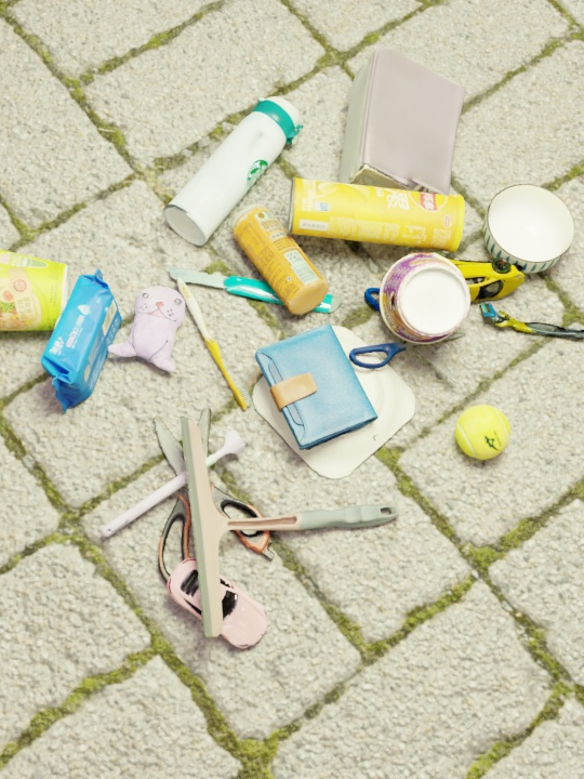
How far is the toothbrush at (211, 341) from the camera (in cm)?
121.3
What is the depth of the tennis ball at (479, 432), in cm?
118.3
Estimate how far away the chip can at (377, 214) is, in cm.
122.3
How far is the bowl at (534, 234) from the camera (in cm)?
128.6
